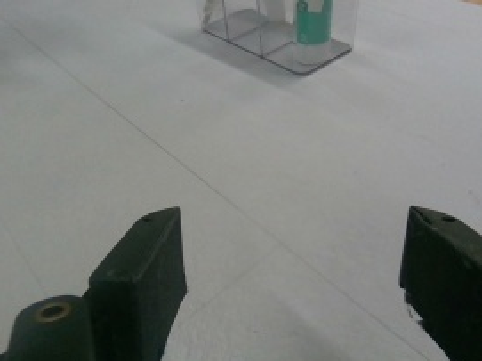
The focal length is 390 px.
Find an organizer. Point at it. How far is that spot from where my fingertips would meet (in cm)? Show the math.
Where the fingertips would meet: pixel (289, 242), depth: about 11.2 cm
Organizer: pixel (294, 31), depth: about 25.3 cm
Forward = object depth - fingertip depth = 25.3 - 11.2 = 14.1 cm
Right of the fingertips: about 1.5 cm
Down from the fingertips: about -12.9 cm
Straight-line distance = sqrt(forward^2 + right^2 + down^2) = sqrt(14.1^2 + 1.5^2 + (-12.9)^2) = 19.2 cm
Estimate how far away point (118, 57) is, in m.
0.31
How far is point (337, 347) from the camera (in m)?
0.14
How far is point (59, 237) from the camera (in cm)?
18.8
